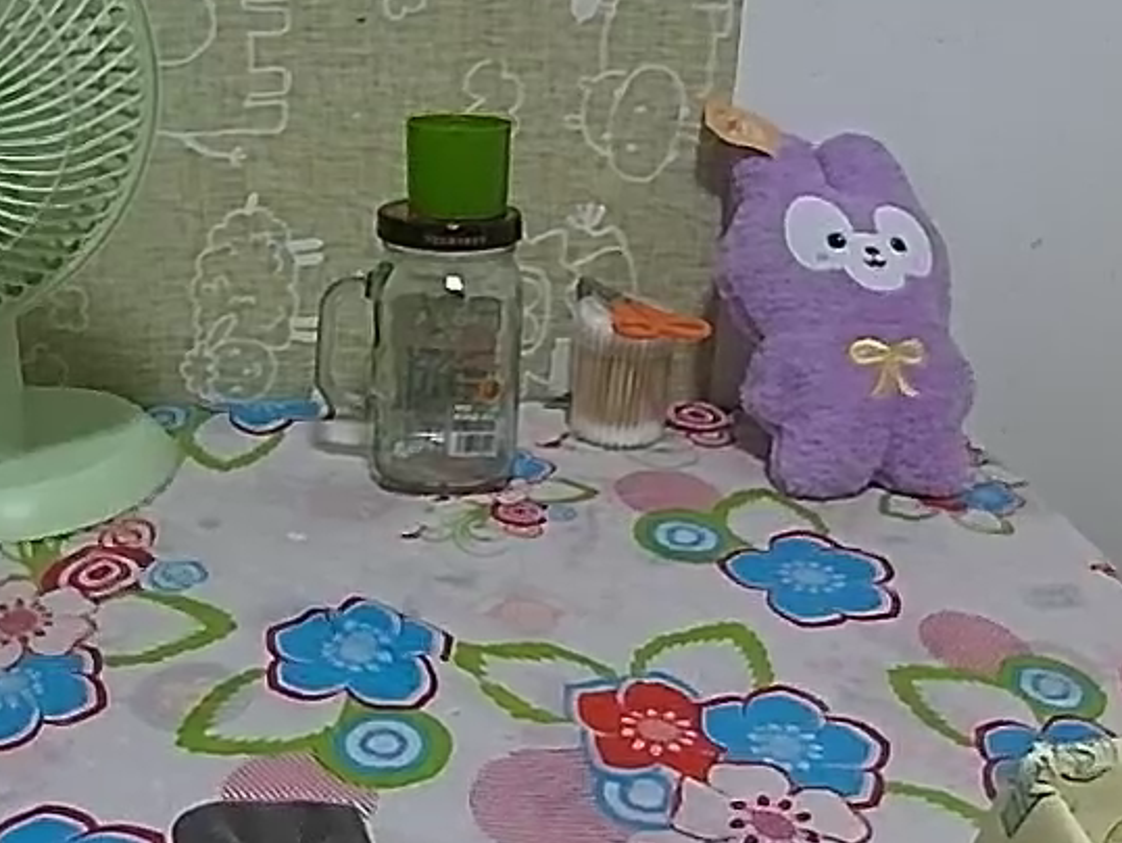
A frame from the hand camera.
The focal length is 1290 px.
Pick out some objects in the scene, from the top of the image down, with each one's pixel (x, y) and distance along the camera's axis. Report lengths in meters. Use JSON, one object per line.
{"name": "glass jar mug", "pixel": [418, 353], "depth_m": 0.624}
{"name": "purple plush toy", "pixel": [858, 378], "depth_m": 0.644}

